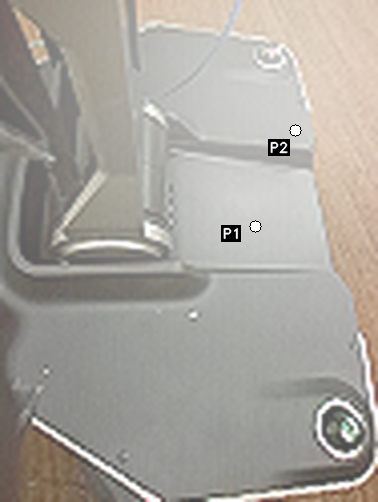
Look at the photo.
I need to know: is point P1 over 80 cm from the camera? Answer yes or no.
no

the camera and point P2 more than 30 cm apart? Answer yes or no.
yes

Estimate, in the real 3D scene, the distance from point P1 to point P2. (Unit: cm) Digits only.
16.9

